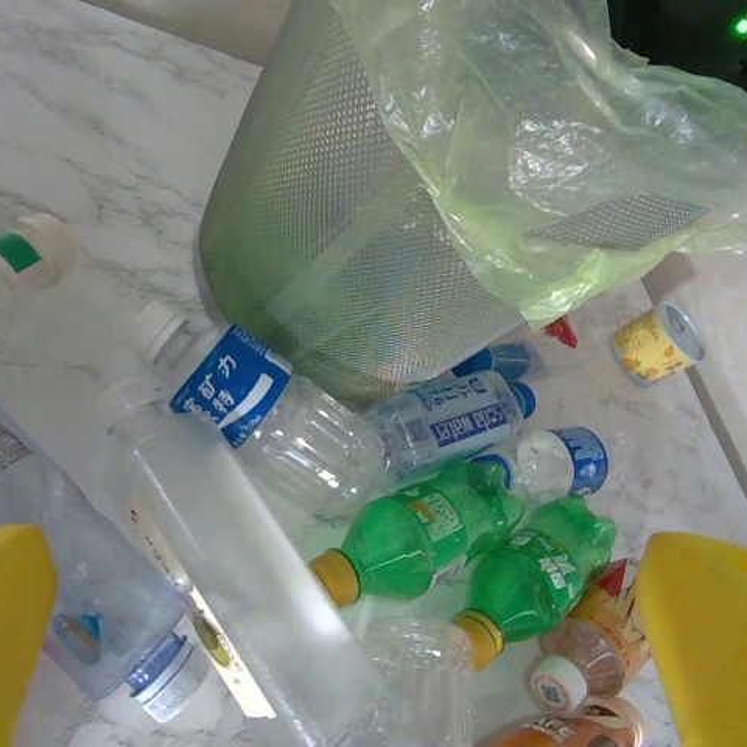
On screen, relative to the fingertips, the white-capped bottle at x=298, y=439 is higher.
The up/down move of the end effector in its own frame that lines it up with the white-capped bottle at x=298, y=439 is 5.1 inches down.
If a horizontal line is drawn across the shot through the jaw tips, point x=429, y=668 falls below it.
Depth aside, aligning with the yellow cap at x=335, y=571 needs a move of 0.2 inches left and 7.2 inches down.
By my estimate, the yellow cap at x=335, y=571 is 12.9 inches from the camera.
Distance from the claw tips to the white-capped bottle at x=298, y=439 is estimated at 9.8 inches.
